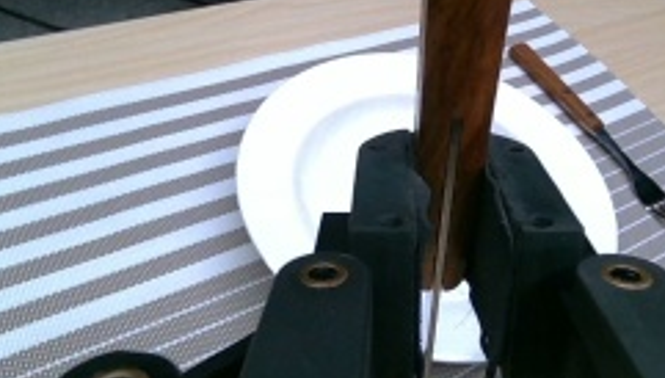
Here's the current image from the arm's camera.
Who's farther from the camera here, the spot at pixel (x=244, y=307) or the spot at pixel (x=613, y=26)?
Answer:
The spot at pixel (x=613, y=26).
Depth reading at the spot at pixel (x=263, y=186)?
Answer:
31.0cm.
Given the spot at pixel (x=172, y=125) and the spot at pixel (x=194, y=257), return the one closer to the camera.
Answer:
The spot at pixel (x=194, y=257).
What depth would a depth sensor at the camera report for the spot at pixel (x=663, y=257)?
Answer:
35.1cm.
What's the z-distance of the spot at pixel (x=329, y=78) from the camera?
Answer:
36.5cm.
